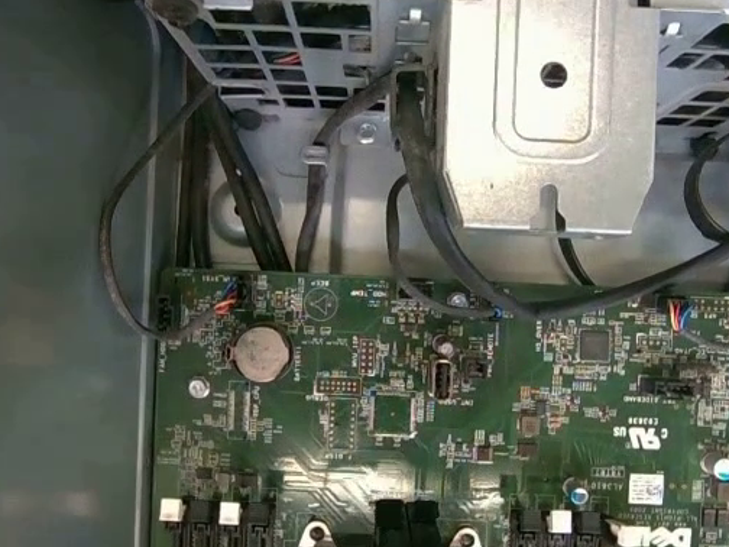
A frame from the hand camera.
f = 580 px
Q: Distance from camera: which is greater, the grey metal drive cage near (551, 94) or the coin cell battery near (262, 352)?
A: the coin cell battery
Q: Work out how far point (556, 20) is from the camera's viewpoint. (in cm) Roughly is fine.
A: ~13 cm
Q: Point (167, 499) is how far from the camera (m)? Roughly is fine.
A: ~0.19 m
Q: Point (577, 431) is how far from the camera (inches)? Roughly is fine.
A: ~8 in
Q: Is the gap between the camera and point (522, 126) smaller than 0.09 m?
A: no
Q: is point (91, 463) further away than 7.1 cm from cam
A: yes
